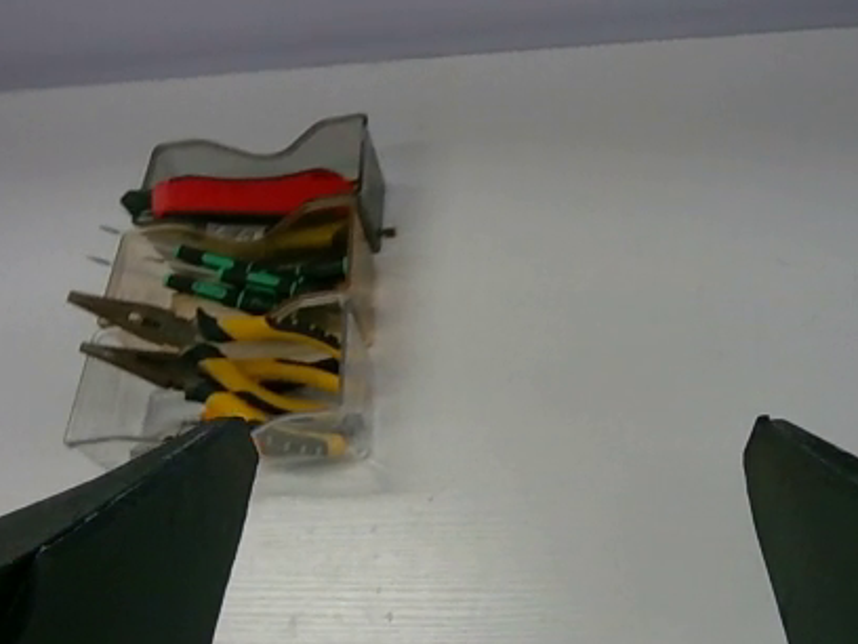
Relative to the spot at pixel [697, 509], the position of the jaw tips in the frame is higher.
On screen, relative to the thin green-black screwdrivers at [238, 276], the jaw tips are lower.
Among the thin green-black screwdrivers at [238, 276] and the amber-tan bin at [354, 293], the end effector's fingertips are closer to the amber-tan bin.
